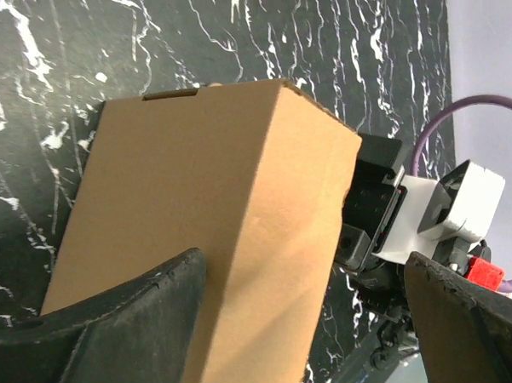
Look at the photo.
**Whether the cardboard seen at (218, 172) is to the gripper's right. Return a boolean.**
false

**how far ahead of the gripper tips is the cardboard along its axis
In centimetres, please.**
3.0 cm

